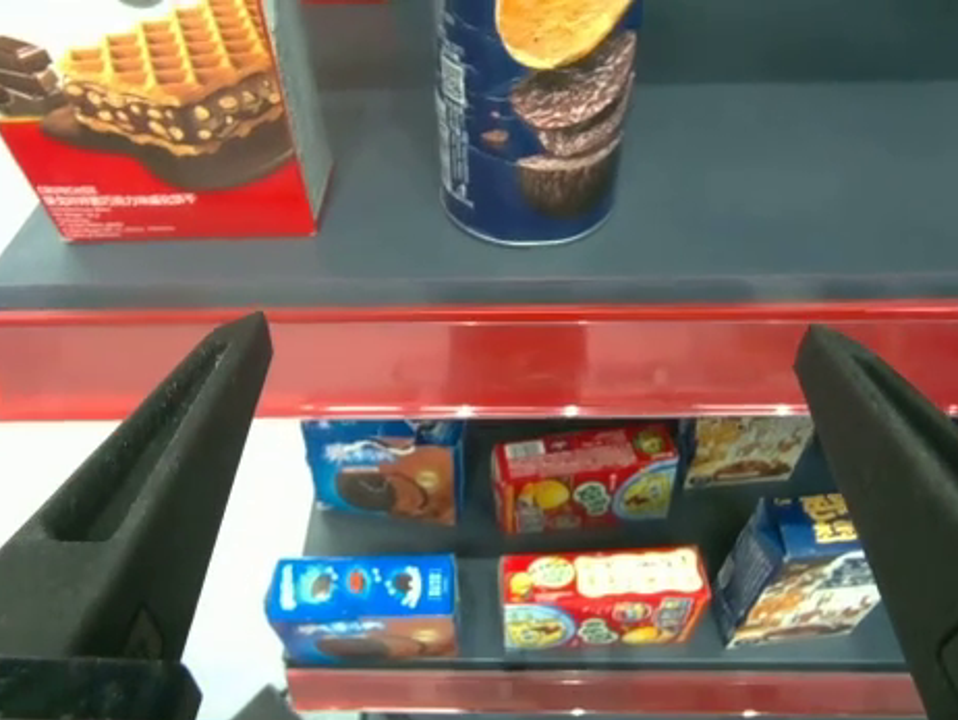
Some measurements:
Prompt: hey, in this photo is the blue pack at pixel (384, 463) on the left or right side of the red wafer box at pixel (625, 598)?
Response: Left

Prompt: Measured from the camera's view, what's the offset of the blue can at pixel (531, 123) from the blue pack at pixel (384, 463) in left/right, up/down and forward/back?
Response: Right 92 millimetres, up 145 millimetres, back 349 millimetres

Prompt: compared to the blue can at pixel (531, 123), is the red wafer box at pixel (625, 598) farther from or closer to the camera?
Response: Farther

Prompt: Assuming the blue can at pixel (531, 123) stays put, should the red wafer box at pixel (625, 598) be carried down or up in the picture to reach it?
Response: Up

